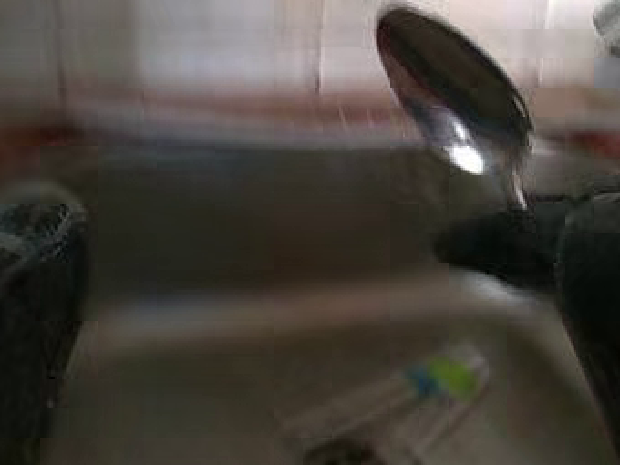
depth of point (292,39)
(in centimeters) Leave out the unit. 53.0
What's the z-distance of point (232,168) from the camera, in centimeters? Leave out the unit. 46.6
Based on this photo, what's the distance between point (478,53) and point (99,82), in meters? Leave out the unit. 0.332
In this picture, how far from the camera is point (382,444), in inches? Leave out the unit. 17.7
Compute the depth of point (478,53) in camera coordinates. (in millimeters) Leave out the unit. 242
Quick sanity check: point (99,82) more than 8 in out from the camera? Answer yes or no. yes
